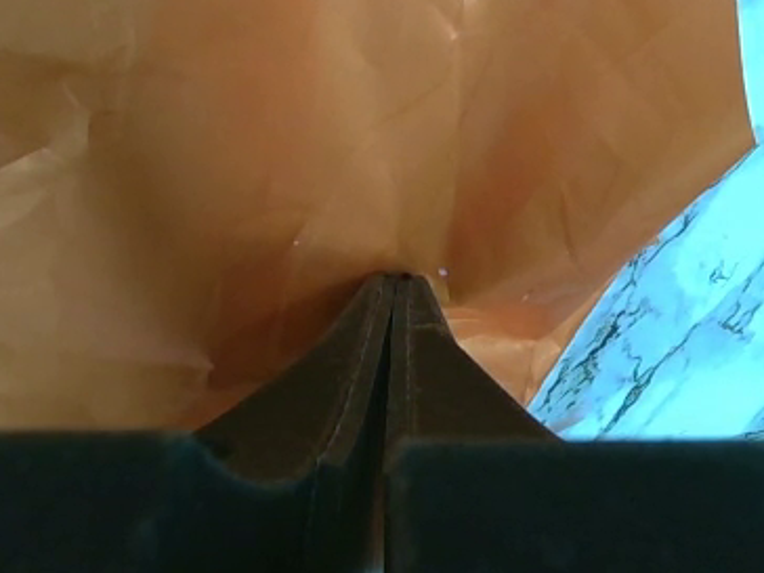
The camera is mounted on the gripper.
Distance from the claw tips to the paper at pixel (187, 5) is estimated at six centimetres.
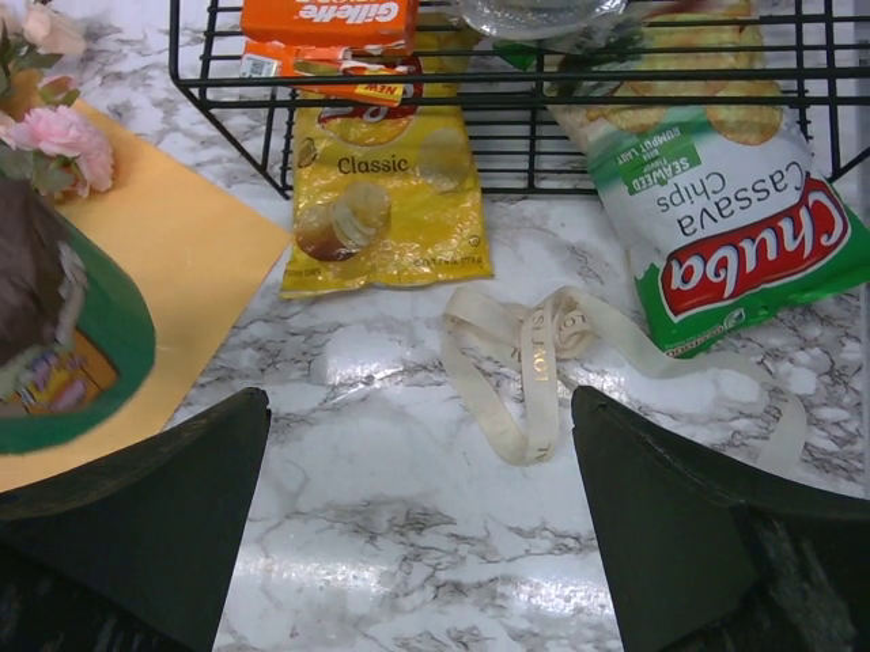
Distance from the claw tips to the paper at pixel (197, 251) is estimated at forty centimetres.
